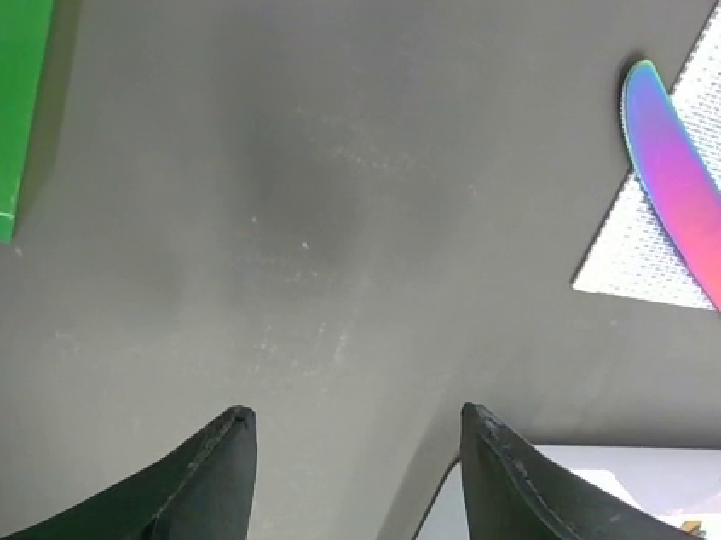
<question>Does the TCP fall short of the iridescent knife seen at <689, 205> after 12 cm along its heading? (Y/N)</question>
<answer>N</answer>
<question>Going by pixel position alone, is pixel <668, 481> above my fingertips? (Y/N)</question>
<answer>N</answer>
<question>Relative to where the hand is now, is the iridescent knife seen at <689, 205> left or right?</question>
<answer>right</answer>
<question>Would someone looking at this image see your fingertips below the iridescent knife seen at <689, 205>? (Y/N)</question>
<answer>Y</answer>
